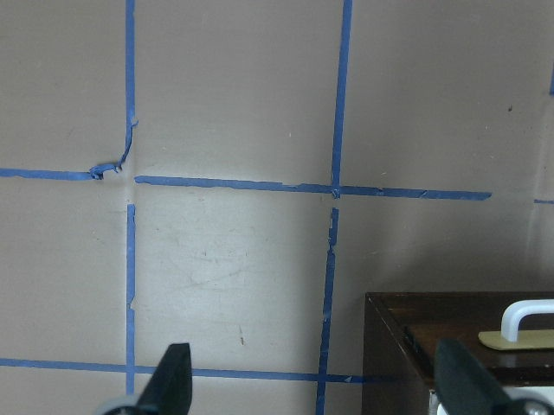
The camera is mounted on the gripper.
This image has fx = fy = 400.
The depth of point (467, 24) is 45 centimeters.
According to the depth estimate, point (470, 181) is 47 centimeters from the camera.
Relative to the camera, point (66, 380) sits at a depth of 50 centimeters.
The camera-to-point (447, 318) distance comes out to 40 centimeters.
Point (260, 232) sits 48 centimeters from the camera.
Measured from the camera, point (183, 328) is 49 centimeters away.
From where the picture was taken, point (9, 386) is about 50 centimeters away.
